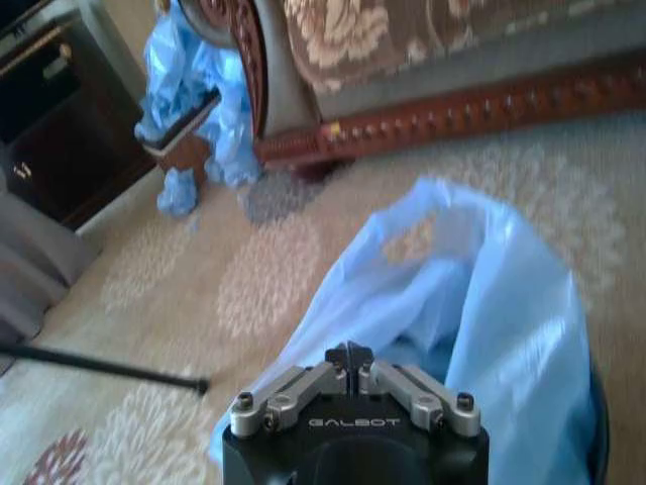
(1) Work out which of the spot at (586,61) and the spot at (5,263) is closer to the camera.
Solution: the spot at (586,61)
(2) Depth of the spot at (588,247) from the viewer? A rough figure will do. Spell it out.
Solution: fifty-eight centimetres
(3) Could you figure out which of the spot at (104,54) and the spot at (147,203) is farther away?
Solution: the spot at (104,54)
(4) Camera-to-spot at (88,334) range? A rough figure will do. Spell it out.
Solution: one hundred eleven centimetres
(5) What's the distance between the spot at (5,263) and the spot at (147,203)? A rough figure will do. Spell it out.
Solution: fifty-three centimetres
